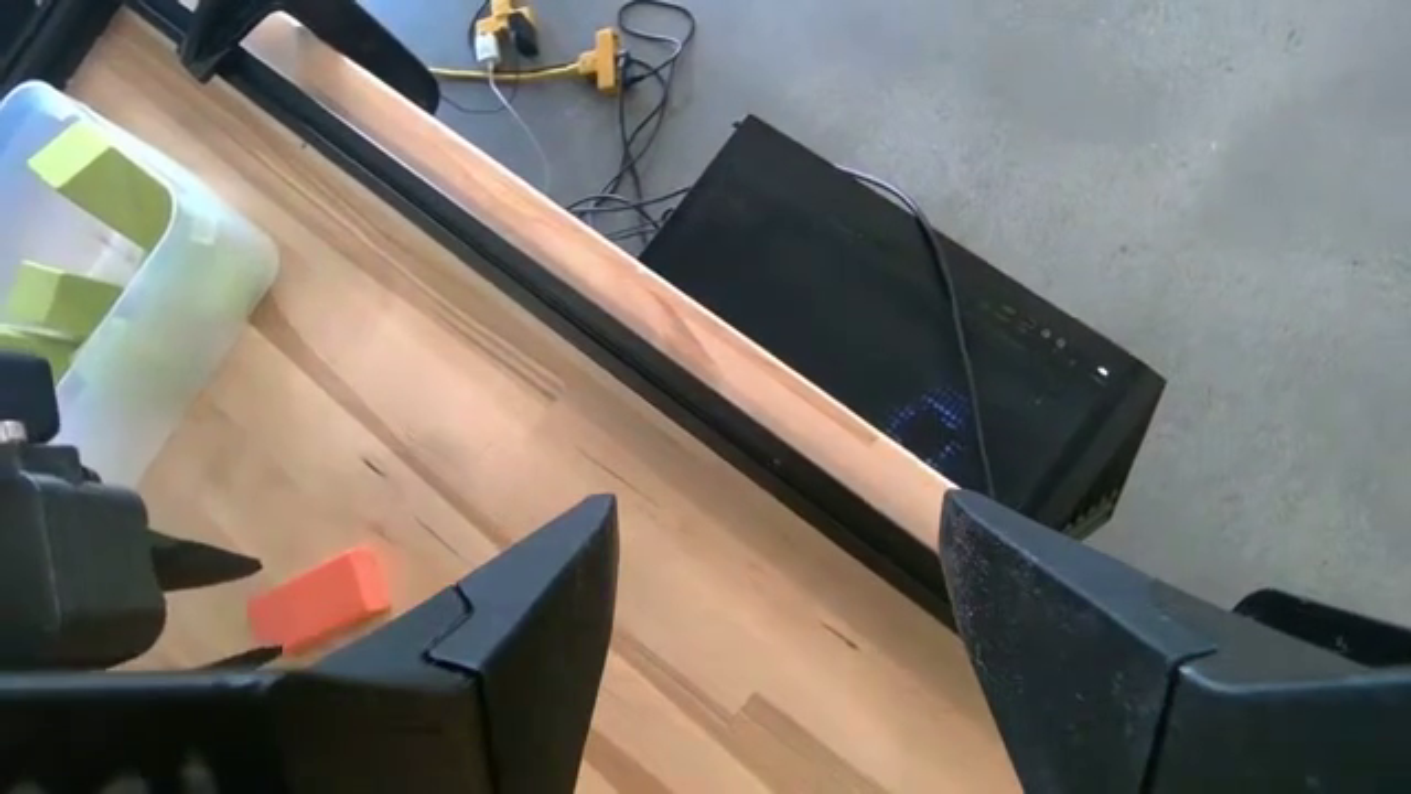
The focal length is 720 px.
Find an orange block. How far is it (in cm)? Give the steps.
Pixel: (331, 596)
Edge pixels: (257, 634), (381, 573)
Size in the image = sqrt((381 - 257)^2 + (634 - 573)^2) = 138 px
Actual size: about 6.6 cm
Depth = focal length * actual size / size in the image = 720 * 6.6 / 138 = 34.4 cm
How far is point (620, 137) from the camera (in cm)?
131.9
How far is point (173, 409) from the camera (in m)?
0.365
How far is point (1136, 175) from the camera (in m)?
1.123
